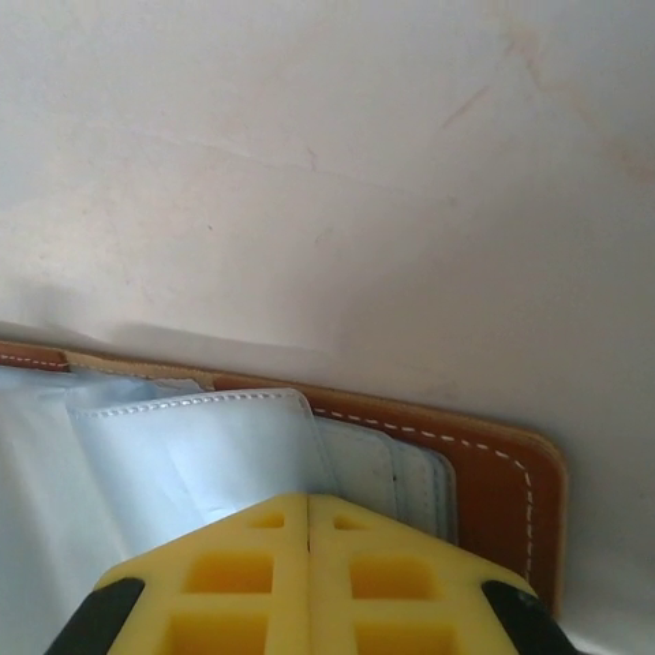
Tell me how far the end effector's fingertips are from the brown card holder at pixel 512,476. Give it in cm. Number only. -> 3.7
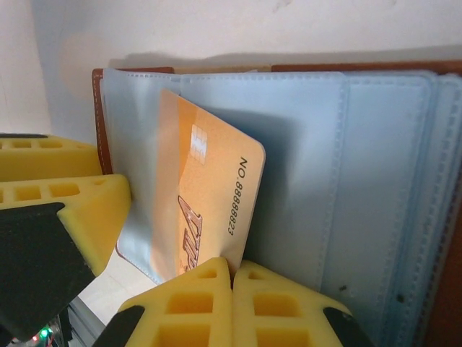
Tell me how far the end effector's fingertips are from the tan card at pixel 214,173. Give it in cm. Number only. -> 3.5
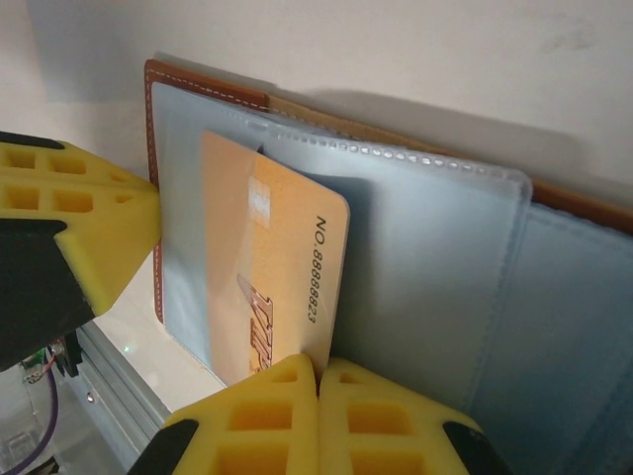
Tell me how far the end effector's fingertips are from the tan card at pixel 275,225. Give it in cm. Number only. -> 3.8
